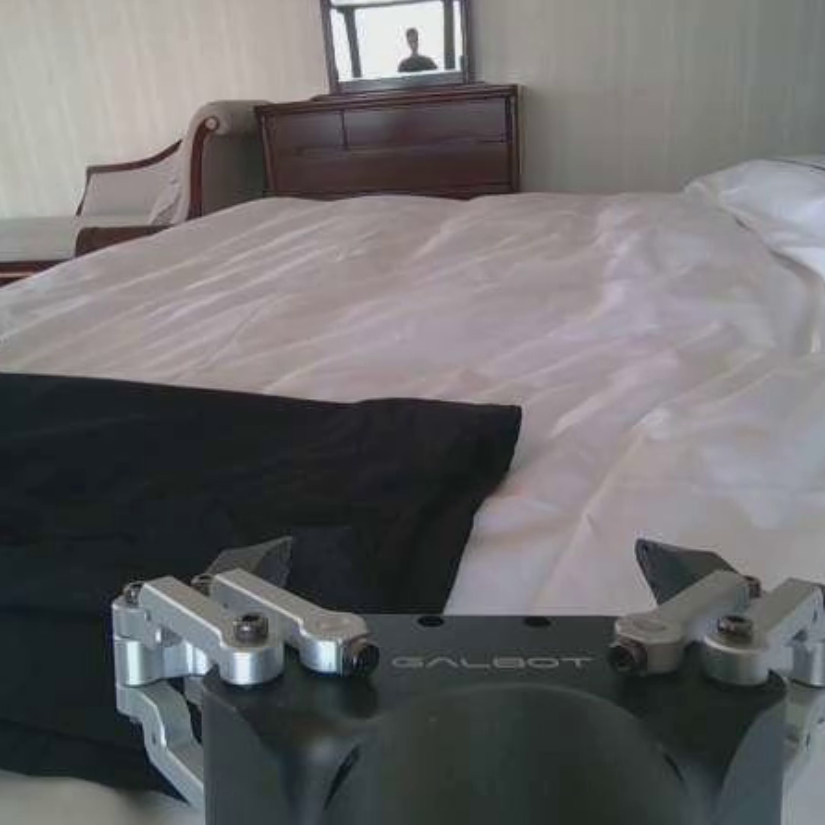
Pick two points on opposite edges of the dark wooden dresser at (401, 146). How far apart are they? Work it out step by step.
Actual span ≈ 115.4 cm
Opposite edges: (263, 158), (519, 137)
Span in pixels = √((519 − 263)² + (158 − 137)²) = 257 px
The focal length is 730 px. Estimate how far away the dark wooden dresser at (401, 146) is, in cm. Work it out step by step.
Depth = focal length × actual span / span in pixels = 730 × 115.4 / 257 = 327.8 cm
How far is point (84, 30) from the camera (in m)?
3.675
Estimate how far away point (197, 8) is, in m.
3.546
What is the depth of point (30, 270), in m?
3.357
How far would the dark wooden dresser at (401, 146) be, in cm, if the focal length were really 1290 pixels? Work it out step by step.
Depth = focal length × actual span / span in pixels = 1290 × 115.4 / 257 = 579.2 cm
